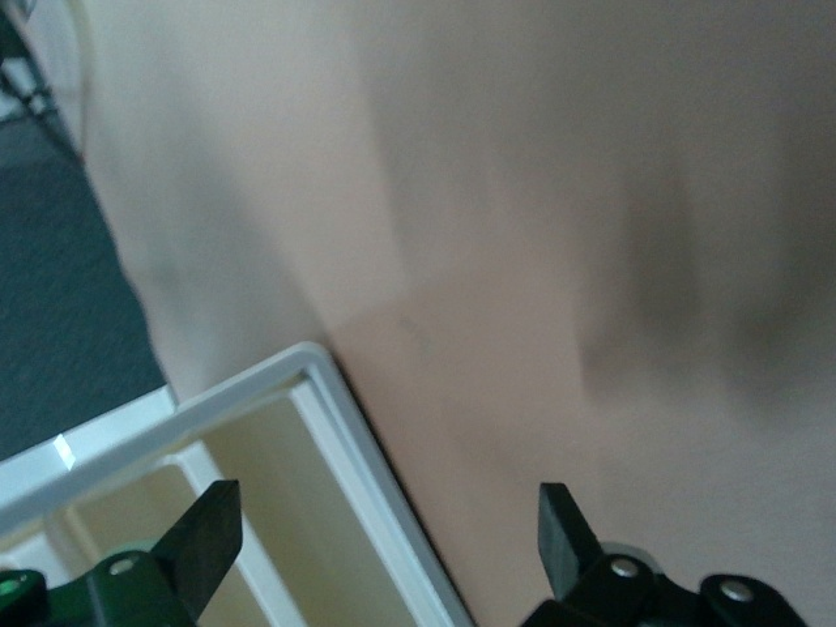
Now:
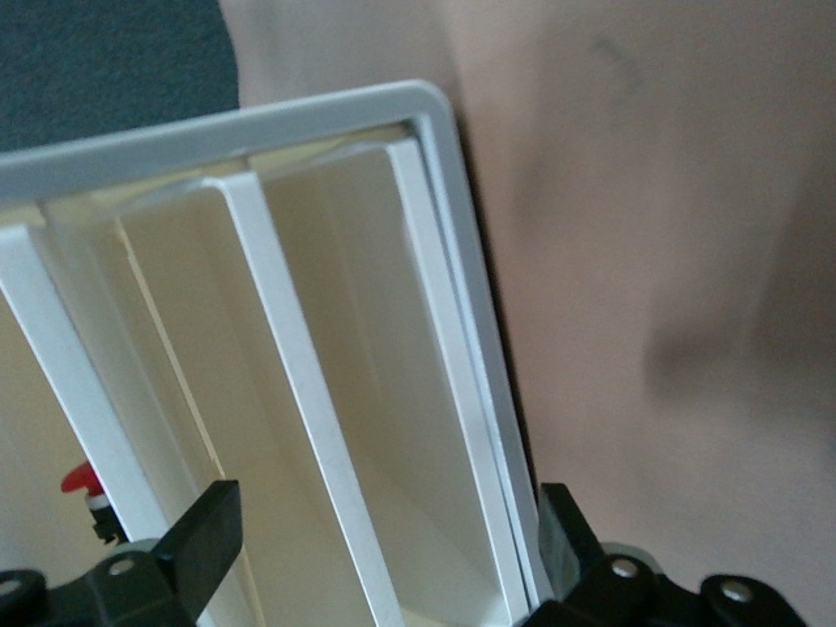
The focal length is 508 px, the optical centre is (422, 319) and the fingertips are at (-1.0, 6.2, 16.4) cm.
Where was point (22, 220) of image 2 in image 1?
[42, 528]
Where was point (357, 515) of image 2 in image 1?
out of view
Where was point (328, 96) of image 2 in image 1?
[242, 375]
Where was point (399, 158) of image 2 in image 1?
[300, 397]
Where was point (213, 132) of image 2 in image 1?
[165, 427]
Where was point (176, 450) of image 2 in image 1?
out of view
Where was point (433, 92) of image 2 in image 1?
[313, 350]
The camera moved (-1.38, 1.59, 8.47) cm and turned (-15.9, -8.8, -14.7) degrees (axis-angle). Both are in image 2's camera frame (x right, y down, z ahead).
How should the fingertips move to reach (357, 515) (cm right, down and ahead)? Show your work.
In image 1: out of view, so can't triangulate
Estimated depth ~ 20.3 cm
Right of the camera = (x - centre x) * depth / focal length = (357 - 422) * 20.3 / 508 = -2.6 cm
Down from the camera = (y - centre y) * depth / focal length = (515 - 319) * 20.3 / 508 = 7.8 cm
From the fingertips = (right, down, depth) - fingertips = (-2.6, 7.8, 20.3) - (-1.0, 6.2, 16.4) = (-1.6, 1.6, 3.9) cm
If I closed now, would that point be between the fingertips? no
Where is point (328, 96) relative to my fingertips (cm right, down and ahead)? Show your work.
In image 1: (242, 375)
Lens distortion: small
Corrected for the turn = (242, 375) rotated by (15.9, 8.8, 14.7) degrees = (333, 198)
Parallax in y = 198 - 96 = 102 px
Pixels from centre = 198 - 319 = -121 px
Depth = (focal length * move down - pixels from centre * move ahead) / parallax = (508 * 1.59 - (-121) * 8.47) / 102 = (807.72 - (-1024.87)) / 102 = 1832.59 / 102 = 18.0 cm
Right of the camera = (x - centre x) * depth / focal length = (328 - 422) * 18.0 / 508 = -3.3 cm
Down from the camera = (y - centre y) * depth / focal length = (96 - 319) * 18.0 / 508 = -7.9 cm
From the fingertips = (right, down, depth) - fingertips = (-3.3, -7.9, 18.0) - (-1.0, 6.2, 16.4) = (-2.3, -14.1, 1.6) cm
If I closed now, would that point be between the fingertips? no
